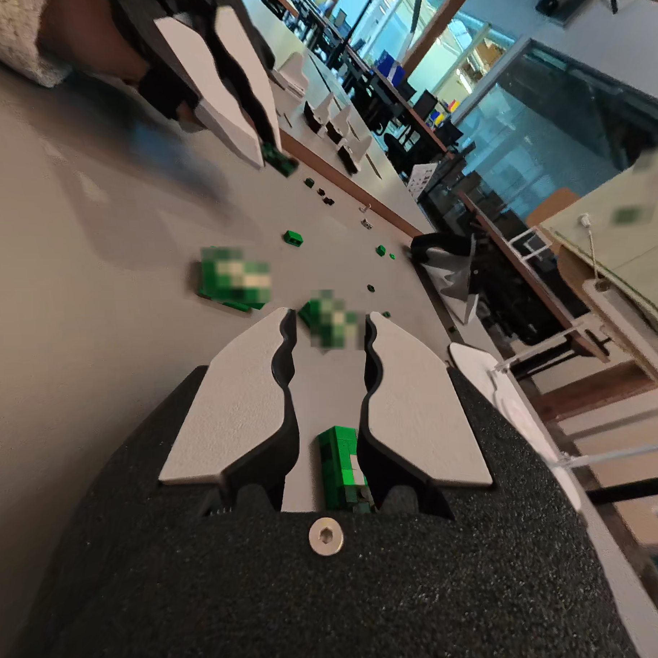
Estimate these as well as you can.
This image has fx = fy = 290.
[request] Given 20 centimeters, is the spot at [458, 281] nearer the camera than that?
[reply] no
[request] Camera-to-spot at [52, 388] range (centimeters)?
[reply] 11.3 centimeters
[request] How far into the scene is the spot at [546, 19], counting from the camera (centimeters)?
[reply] 406.0 centimeters
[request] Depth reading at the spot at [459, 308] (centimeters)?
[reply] 53.6 centimeters
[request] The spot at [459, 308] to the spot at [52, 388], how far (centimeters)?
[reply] 55.0 centimeters
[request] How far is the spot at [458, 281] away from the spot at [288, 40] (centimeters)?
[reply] 105.0 centimeters
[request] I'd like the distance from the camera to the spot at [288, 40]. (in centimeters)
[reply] 97.5 centimeters
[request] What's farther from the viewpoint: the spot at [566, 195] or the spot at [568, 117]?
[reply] the spot at [568, 117]
